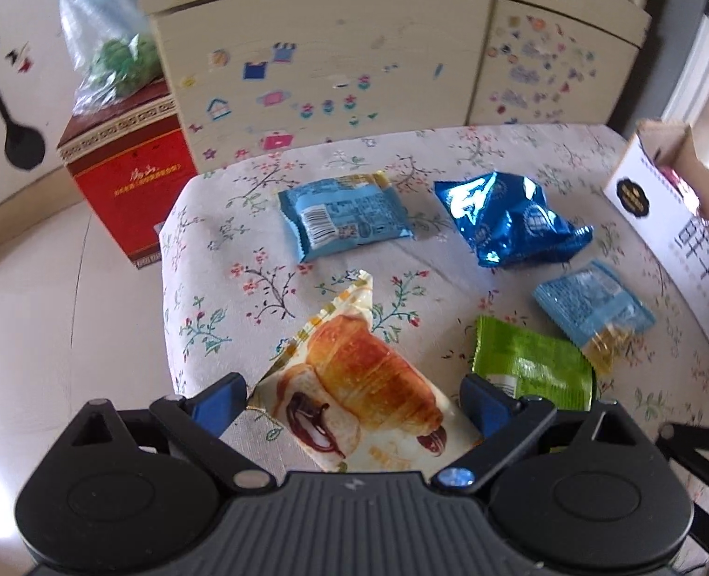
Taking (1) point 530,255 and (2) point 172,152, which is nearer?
(1) point 530,255

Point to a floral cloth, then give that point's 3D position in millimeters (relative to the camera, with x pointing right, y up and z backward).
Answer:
[227,243], at (-87, 31, -225)

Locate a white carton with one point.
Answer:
(647, 201)

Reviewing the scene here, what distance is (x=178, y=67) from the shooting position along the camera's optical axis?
0.616 feet

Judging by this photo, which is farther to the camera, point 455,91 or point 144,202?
point 144,202

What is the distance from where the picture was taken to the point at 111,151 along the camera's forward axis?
358mm

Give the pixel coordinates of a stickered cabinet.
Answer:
(335, 66)

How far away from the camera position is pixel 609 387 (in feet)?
0.541

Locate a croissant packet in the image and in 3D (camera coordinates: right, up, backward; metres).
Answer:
(358, 378), at (0.001, -0.032, -0.120)

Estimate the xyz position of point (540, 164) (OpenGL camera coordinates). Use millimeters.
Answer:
(179, 119, -285)

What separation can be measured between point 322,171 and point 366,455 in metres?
0.227

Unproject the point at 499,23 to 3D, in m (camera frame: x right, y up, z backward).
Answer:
(0.128, 0.235, -0.220)

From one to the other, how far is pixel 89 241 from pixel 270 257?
2.138ft

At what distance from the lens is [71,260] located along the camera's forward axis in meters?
0.566

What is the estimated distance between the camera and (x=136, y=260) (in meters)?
0.529

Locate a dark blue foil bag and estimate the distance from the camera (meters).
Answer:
[507, 220], 0.180 meters

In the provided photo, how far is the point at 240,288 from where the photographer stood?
204 millimetres

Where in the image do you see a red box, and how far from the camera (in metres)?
[130, 187], 0.416 metres

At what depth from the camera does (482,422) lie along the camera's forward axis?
106 mm

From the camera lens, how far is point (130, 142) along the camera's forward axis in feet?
1.199

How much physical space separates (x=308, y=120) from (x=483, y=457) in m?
0.277

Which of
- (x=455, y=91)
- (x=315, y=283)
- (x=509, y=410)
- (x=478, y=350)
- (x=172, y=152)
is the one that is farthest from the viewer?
(x=172, y=152)

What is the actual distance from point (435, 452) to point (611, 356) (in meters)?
0.131
